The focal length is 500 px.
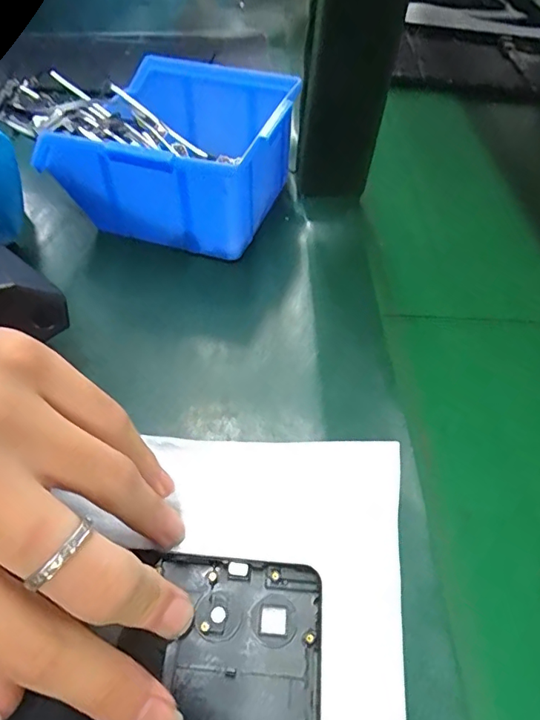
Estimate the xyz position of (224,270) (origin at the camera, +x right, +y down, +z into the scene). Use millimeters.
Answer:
(-28, -55, 306)

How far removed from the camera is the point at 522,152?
646 mm

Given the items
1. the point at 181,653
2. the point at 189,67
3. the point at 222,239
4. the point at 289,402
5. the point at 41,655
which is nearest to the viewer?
the point at 41,655

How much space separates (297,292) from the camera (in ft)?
0.973

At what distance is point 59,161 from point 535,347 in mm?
300

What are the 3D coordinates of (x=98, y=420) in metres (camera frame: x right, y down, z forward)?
(-0.056, 0.020, 0.164)

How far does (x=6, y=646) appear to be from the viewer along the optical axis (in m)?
0.132

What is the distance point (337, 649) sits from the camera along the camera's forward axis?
6.68 inches

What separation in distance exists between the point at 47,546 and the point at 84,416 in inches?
1.67

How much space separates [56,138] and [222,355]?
5.91 inches

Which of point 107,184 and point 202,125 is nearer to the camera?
point 107,184

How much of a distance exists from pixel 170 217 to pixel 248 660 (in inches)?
9.12

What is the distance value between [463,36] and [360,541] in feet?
2.199

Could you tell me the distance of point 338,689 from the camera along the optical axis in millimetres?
162

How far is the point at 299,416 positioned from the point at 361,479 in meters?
0.067

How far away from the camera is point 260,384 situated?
0.891 ft

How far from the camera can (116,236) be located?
323mm

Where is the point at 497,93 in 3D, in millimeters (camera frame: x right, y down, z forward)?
(243, -284, 533)

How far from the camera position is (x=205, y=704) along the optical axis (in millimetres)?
164

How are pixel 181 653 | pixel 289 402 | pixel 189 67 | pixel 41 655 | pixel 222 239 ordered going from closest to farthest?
pixel 41 655
pixel 181 653
pixel 289 402
pixel 222 239
pixel 189 67

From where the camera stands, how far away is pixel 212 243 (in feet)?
0.989

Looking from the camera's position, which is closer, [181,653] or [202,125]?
[181,653]

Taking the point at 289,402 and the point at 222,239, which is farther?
the point at 222,239
